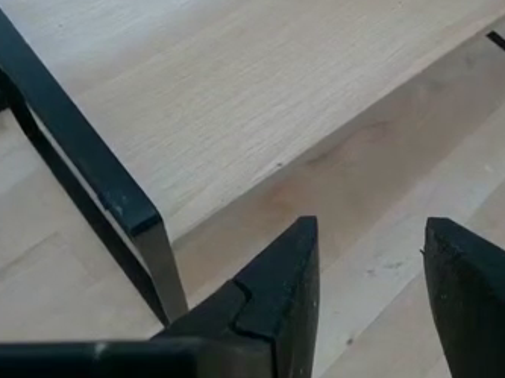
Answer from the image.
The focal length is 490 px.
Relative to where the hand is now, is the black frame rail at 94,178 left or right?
Left, that's it.
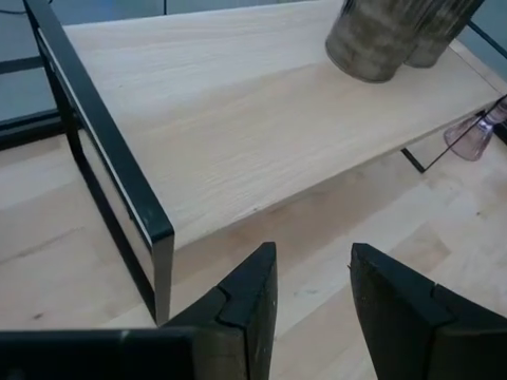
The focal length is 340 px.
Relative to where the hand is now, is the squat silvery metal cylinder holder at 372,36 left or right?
Right, that's it.
